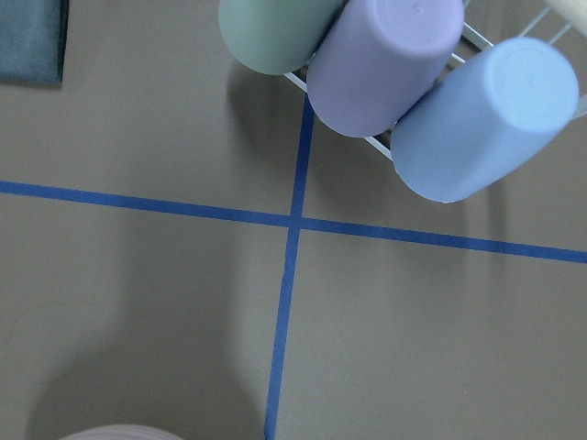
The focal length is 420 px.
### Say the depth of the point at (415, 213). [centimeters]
37.1 centimeters

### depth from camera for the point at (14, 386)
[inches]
14.1 inches

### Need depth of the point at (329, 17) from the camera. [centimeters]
24.4 centimeters

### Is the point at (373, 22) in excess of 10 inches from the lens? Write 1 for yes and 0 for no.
0

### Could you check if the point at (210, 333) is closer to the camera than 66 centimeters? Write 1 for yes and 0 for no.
1

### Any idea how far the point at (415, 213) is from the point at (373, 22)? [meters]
0.195 meters

